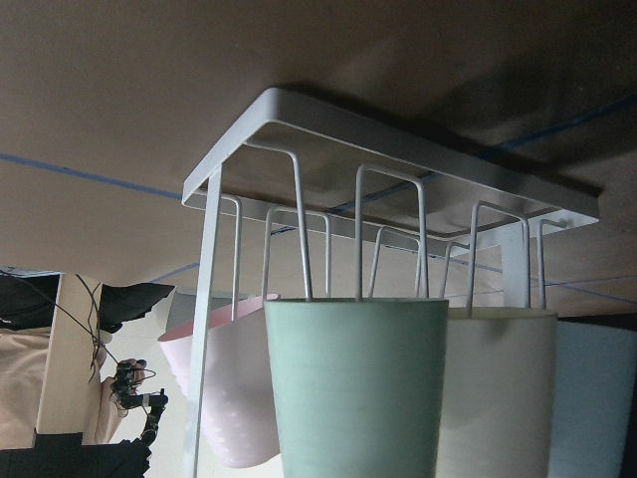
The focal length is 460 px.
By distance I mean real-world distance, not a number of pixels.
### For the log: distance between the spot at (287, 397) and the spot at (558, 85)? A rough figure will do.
I'd say 6 inches.

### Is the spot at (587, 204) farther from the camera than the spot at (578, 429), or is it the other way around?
It would be the spot at (587, 204).

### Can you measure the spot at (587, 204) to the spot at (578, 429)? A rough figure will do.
Approximately 5 inches.

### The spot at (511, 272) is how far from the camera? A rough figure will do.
Around 13 inches.

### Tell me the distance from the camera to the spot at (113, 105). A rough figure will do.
8 inches from the camera.

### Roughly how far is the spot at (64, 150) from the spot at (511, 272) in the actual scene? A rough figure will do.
About 12 inches, straight-line.

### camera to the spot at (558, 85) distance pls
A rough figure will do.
7 inches from the camera.

